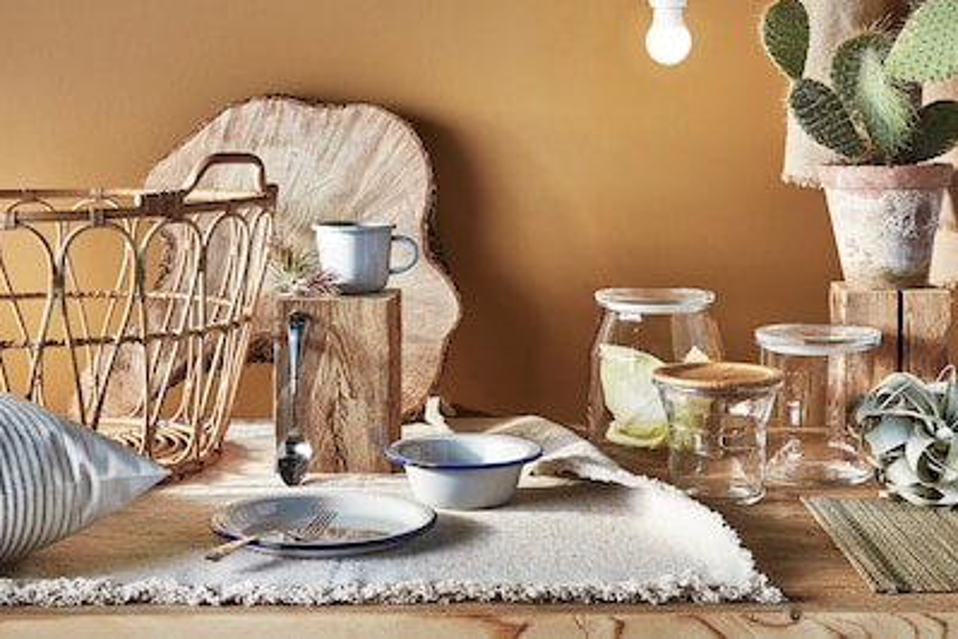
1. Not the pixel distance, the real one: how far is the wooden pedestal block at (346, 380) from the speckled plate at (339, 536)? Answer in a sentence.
The wooden pedestal block at (346, 380) and the speckled plate at (339, 536) sit about 0.26 m from each other.
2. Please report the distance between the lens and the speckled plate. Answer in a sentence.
Seen from the camera, the speckled plate lies at a depth of 2.36 m.
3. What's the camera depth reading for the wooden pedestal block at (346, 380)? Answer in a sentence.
In this image, the depth of the wooden pedestal block at (346, 380) is roughly 2.58 m.
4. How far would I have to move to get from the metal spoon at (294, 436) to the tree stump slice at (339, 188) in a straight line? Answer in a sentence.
In the real scene, the metal spoon at (294, 436) and the tree stump slice at (339, 188) are separated by 0.40 m, point to point.
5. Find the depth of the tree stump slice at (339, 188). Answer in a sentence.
From the lens, the tree stump slice at (339, 188) is about 2.89 m away.
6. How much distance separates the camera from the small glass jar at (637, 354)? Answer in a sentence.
The small glass jar at (637, 354) lies at roughly 2.73 m from the camera.
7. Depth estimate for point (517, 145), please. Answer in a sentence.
Looking through the camera, point (517, 145) is about 2.98 m away.
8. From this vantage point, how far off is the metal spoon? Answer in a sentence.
Relative to the camera, the metal spoon sits at a depth of 2.58 m.
